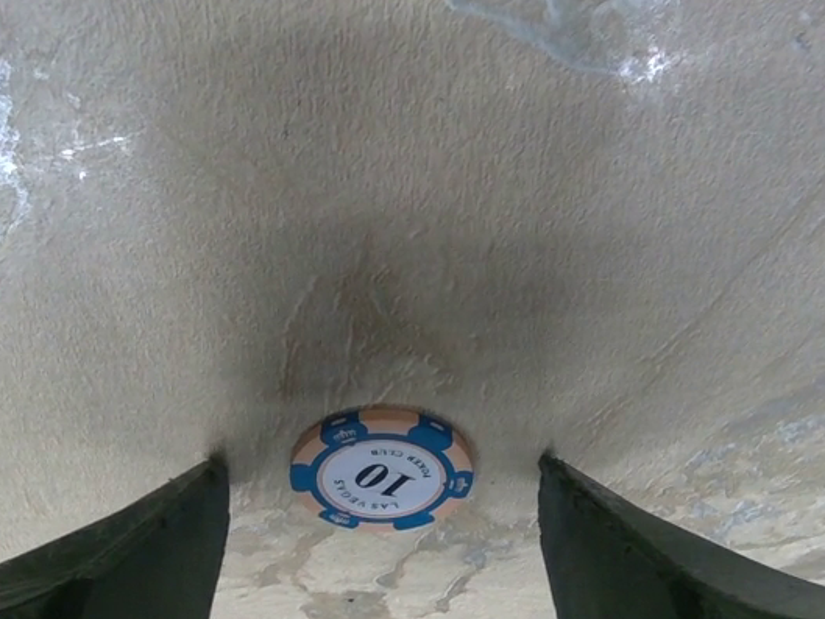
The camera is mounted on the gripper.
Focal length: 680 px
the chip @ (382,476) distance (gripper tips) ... 0.2 centimeters
